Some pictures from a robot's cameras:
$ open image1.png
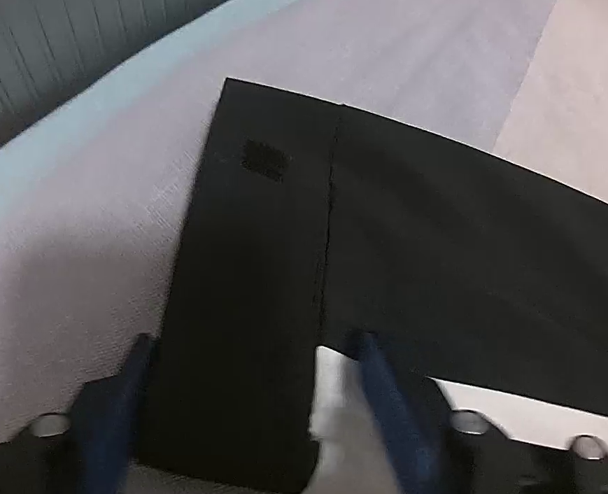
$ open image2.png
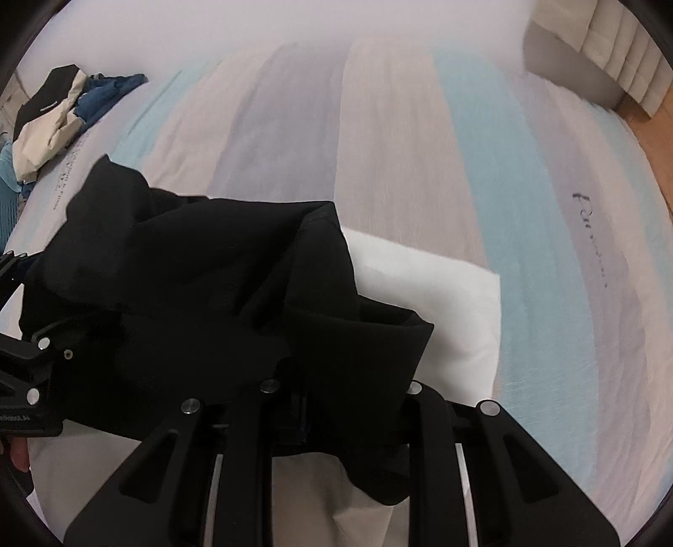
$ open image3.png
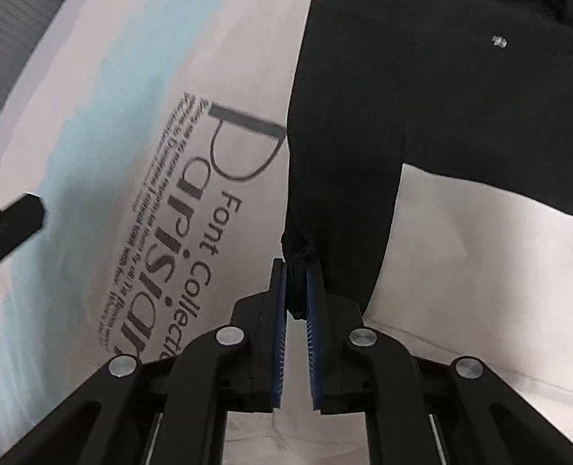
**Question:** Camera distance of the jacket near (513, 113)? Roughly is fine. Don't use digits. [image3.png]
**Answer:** twelve centimetres

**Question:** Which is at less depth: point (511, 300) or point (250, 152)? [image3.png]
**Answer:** point (511, 300)

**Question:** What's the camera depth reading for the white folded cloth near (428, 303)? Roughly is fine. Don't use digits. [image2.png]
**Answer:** eighteen centimetres

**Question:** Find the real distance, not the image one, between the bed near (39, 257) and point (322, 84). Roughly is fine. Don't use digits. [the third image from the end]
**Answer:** fifteen centimetres

